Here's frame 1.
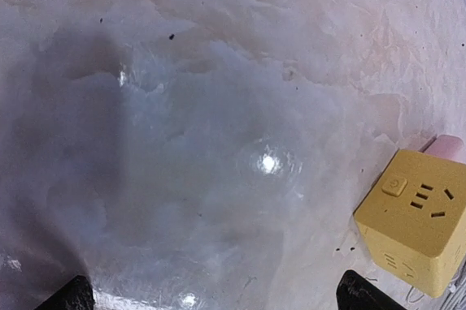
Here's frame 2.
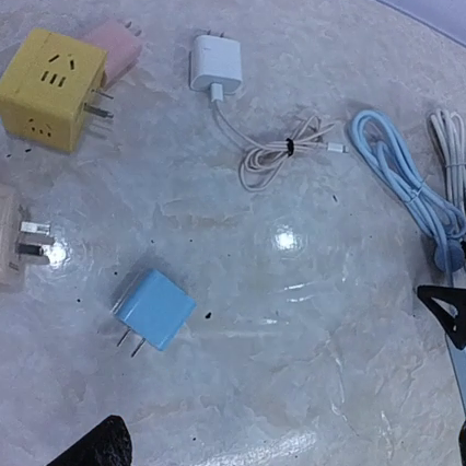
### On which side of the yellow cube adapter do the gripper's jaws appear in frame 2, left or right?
right

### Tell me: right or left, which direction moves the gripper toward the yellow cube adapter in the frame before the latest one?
right

